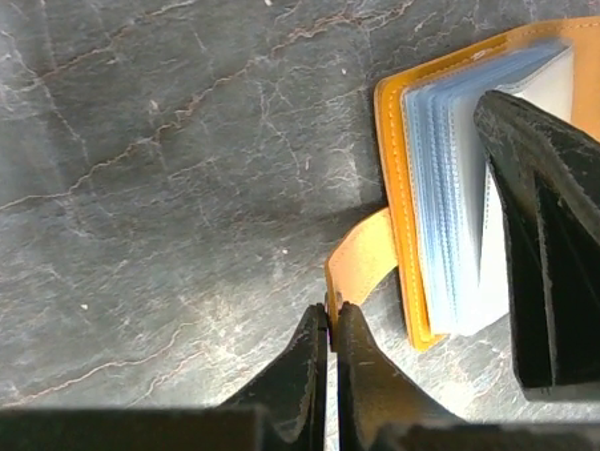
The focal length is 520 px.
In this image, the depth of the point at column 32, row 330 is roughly 13.5 centimetres.
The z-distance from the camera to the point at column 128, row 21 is 12.4 centimetres.
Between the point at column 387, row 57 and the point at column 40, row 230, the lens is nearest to the point at column 40, row 230.
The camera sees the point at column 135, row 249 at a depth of 14.1 centimetres.
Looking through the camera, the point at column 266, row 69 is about 14.2 centimetres away.
